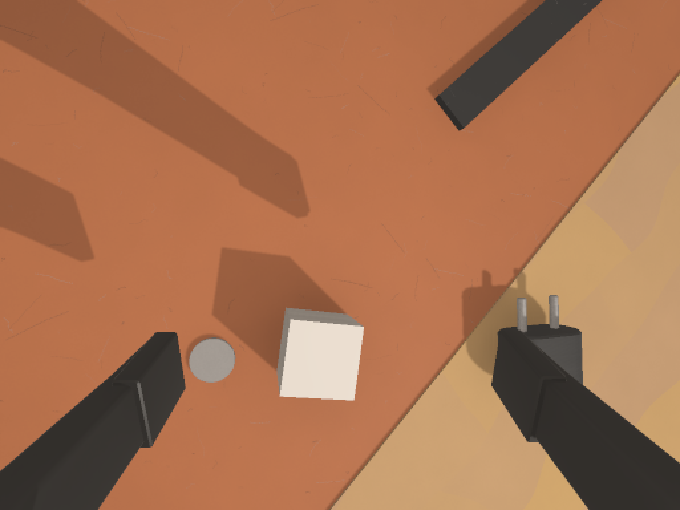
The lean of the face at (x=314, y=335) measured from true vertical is 90°.
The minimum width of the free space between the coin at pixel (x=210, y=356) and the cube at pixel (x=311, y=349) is 1.9 cm.
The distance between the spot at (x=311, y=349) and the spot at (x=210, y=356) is 5.1 cm.
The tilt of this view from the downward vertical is 12°.
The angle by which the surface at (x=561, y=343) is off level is 2°.
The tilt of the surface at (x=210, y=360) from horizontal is 0°.
